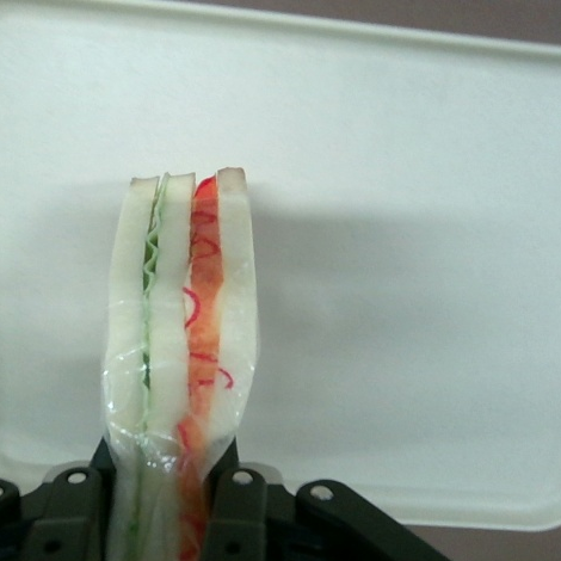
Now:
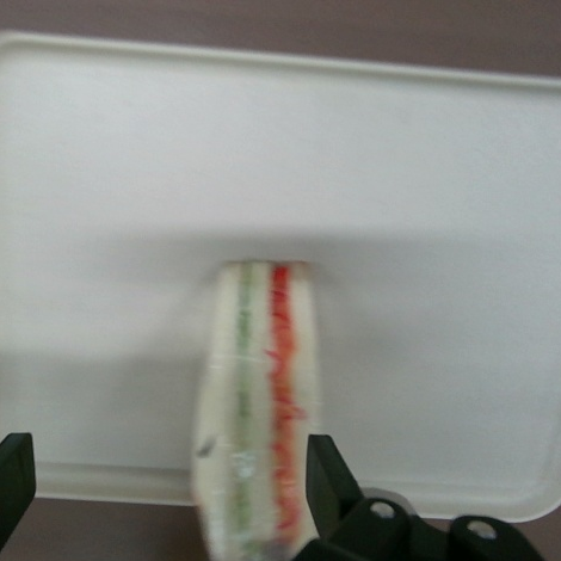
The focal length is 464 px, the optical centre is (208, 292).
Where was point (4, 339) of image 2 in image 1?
out of view
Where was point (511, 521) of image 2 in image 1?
[526, 528]
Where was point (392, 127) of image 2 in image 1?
[423, 104]
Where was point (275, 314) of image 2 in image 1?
moved
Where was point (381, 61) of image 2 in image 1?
[415, 28]
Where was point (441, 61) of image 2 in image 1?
[481, 30]
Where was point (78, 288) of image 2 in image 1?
[70, 277]
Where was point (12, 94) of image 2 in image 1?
out of view
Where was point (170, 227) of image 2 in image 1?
hidden
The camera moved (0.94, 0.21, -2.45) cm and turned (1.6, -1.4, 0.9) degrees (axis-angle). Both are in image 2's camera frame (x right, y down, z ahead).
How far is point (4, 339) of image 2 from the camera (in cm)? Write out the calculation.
In image 1: out of view, so can't triangulate
Depth by eye ≈ 27.6 cm
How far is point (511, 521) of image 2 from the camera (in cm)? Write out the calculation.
In image 1: (526, 528)
Lens distortion: small
Without the rotation = (526, 528) rotated by (-1.6, 1.4, -0.9) degrees = (552, 544)
Disparity in x = 552 - 511 = 41 px
Pixels from centre = 552 - 208 = 344 px
Depth = (focal length * move right - pixels from centre * move ahead) / disparity = (464 * 0.94 - 344 * (-2.45)) / 41 = (436.16 - (-842.8)) / 41 = 1278.96 / 41 = 31.2 cm
